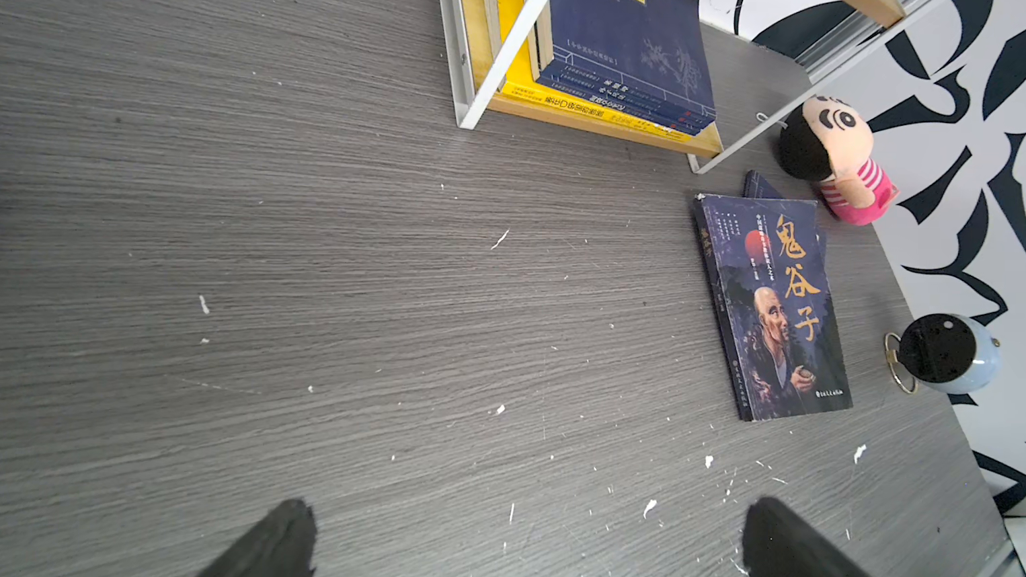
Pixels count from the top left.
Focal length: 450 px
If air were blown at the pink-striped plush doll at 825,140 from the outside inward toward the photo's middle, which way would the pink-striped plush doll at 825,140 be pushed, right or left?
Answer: left
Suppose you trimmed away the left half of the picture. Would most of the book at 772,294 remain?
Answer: yes
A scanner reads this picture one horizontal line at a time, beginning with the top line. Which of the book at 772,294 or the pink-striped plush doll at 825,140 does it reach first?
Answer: the pink-striped plush doll
